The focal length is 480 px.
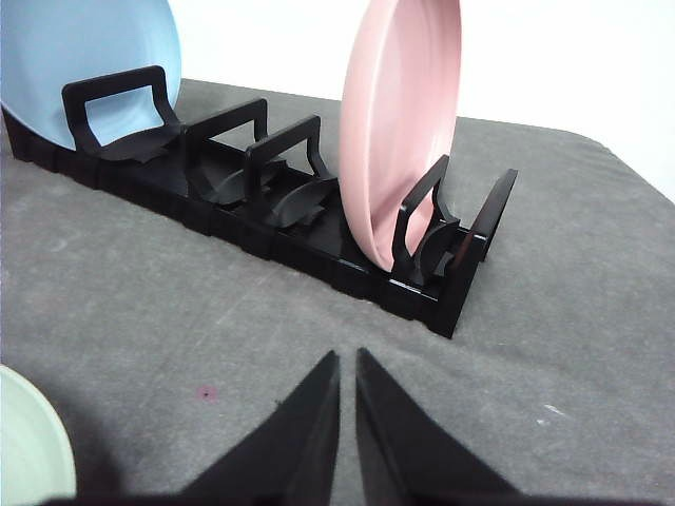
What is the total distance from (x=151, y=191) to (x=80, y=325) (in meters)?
0.134

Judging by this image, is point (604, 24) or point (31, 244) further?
point (604, 24)

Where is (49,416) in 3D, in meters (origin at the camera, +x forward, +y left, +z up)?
(0.197, 0.123, -0.068)

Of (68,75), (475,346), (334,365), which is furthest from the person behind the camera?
(68,75)

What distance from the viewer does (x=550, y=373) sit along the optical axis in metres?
0.297

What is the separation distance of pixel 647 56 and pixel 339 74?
421 millimetres

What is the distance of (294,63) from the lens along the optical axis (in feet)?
2.207

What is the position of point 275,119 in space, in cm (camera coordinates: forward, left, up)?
(59.5, 8.8, 16.4)

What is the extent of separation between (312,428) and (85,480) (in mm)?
170

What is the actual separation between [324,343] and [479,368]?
0.096 meters

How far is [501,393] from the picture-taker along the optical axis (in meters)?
0.277

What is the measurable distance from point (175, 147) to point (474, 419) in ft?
1.176

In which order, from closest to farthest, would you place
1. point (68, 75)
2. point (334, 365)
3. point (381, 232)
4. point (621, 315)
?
point (334, 365) → point (381, 232) → point (621, 315) → point (68, 75)

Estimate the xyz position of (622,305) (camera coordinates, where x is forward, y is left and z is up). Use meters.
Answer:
(0.370, -0.213, -0.041)

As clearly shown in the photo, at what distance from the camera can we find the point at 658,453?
25.8 centimetres

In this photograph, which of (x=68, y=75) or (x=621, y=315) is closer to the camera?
(x=621, y=315)

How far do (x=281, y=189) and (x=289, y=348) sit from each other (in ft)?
0.591

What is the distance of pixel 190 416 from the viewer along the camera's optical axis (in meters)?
0.235

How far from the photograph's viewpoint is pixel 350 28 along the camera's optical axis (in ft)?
2.139

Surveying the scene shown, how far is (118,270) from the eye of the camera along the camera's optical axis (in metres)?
0.316

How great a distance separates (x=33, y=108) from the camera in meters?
0.374

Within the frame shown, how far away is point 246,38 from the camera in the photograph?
0.651 metres

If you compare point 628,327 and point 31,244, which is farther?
point 628,327
